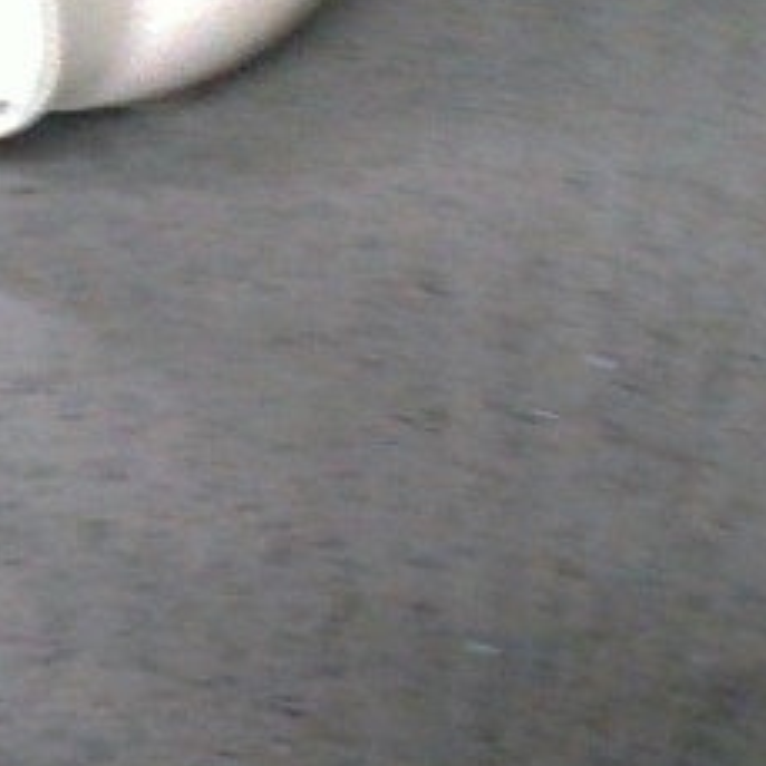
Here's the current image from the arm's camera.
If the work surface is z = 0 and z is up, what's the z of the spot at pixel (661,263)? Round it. It's 0cm up.
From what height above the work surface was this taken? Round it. The camera is at 22cm.
